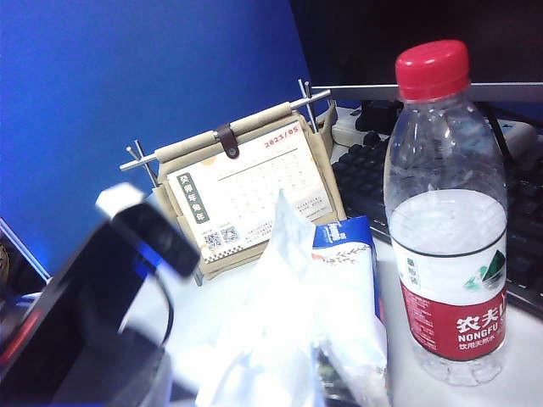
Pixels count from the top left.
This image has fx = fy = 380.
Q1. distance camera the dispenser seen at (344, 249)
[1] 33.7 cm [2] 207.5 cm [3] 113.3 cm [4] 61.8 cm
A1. 1

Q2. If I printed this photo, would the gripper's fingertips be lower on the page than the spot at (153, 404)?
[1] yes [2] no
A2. 2

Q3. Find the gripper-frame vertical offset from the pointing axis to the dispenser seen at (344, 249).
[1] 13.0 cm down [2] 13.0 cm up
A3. 1

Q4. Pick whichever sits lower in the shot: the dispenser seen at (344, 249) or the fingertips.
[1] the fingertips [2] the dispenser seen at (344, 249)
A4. 1

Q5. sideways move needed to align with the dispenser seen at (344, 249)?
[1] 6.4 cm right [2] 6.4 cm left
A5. 1

